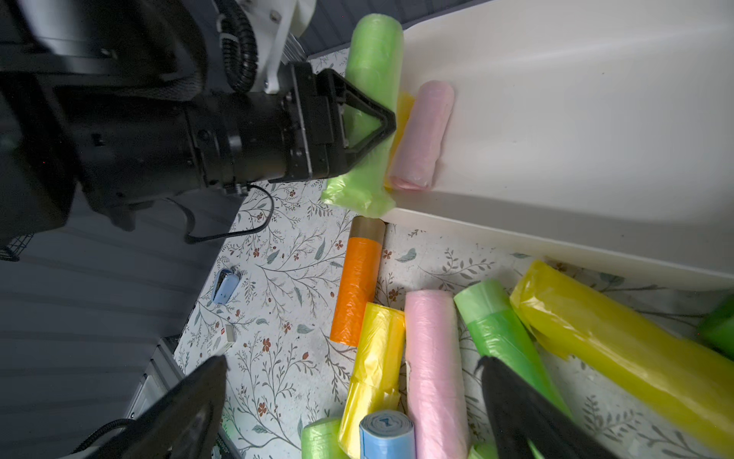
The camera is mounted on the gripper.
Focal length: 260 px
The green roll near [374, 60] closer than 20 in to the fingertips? Yep
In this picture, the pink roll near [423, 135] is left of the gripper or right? Right
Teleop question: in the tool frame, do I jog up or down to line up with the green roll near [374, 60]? Up
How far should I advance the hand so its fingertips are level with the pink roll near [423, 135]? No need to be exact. 27 cm
